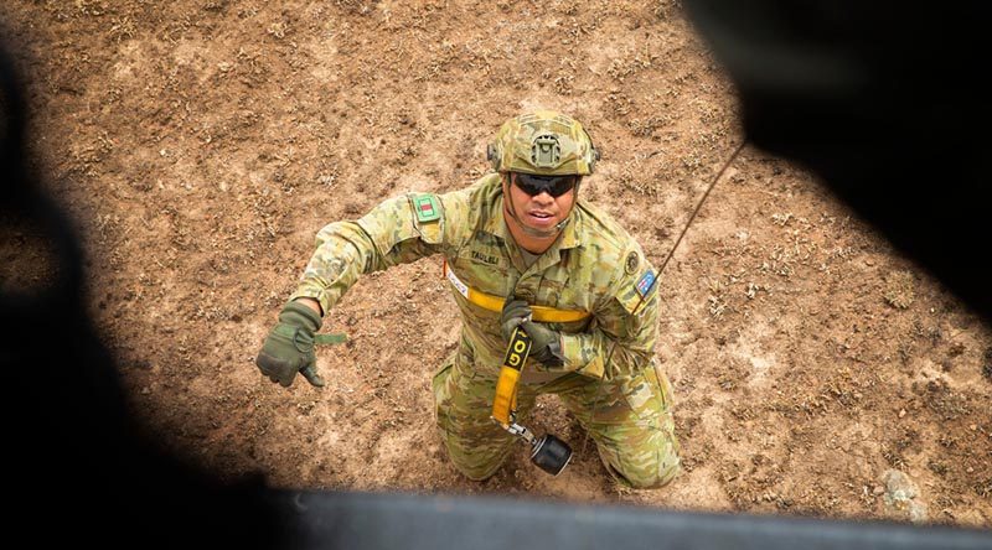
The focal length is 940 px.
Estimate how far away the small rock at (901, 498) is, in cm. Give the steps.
Endpoints: (890, 469), (912, 521)
Real size ≈ 31.5 cm
Apparent size = sqrt((912 - 890)^2 + (521 - 469)^2) = 56 px
Distance = focal length * real size / apparent size = 940 * 31.5 / 56 = 528.8 cm
